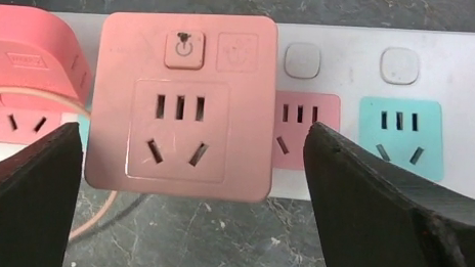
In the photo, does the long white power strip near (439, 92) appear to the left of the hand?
no
